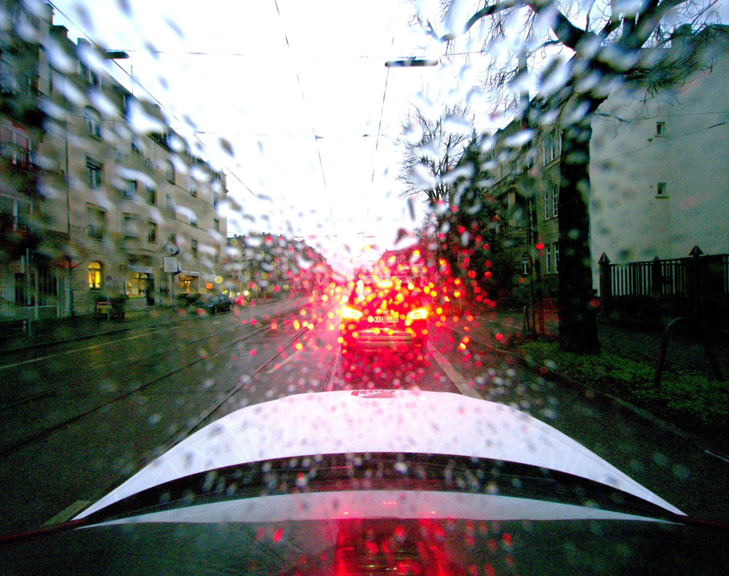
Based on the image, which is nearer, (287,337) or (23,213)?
(287,337)

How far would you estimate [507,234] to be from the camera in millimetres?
22242

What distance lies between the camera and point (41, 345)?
9.00m

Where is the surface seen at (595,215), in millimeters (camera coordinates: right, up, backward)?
(14180, 4408, -17124)

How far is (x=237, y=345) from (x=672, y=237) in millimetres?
25426

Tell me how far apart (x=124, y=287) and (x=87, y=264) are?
3119 millimetres

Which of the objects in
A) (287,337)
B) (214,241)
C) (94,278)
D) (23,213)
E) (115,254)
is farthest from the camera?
(214,241)

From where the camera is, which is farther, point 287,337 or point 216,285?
point 216,285

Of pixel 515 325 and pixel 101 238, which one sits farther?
pixel 101 238

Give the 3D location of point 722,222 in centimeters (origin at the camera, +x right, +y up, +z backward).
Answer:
(1948, 347, -1503)

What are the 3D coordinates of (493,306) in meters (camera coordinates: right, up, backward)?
(7.45, -1.21, -16.36)

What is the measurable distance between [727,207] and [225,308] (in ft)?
104

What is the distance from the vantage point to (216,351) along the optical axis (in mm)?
6921

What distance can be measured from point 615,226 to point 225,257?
134 feet

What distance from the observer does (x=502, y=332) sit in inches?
355

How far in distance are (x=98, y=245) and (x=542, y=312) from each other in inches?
1031

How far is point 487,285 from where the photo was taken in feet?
53.8

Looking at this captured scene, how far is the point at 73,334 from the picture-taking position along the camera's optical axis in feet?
35.4

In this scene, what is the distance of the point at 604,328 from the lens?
841cm

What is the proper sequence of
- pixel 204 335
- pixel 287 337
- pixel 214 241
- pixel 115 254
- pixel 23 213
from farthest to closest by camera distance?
1. pixel 214 241
2. pixel 115 254
3. pixel 23 213
4. pixel 204 335
5. pixel 287 337

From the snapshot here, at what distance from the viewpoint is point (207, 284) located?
113 ft

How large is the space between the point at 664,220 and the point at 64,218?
37437 mm

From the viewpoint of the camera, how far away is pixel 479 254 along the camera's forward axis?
65.9 ft
